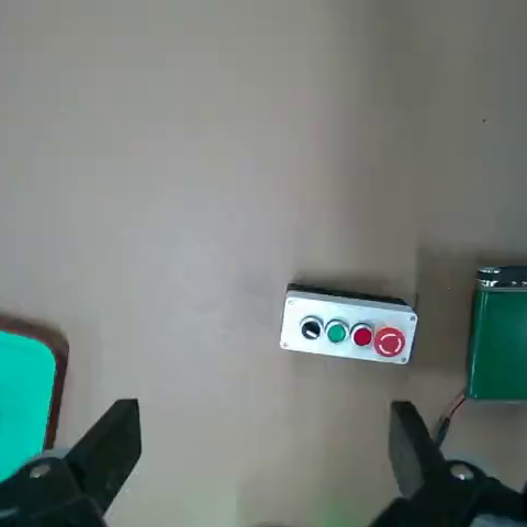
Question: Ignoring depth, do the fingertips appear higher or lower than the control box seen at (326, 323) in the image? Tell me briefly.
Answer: The fingertips are lower in the image.

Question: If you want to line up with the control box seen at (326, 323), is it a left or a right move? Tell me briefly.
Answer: That's right.

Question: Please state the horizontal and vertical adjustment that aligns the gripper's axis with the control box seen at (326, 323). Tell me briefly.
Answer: Move 1.9 inches right and 2.7 inches down.

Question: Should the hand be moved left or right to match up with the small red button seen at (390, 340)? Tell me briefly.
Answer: Right, I think.

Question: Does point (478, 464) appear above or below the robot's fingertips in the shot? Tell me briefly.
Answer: Point (478, 464) appears below the robot's fingertips in the shot.

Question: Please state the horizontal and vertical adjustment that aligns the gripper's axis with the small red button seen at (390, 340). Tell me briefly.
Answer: Go 5.0 inches right and 3.4 inches down.

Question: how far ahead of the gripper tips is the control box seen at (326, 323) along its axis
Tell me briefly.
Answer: Approximately 15.3 inches.

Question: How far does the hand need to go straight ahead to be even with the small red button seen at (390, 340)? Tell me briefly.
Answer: Something like 14.8 inches.

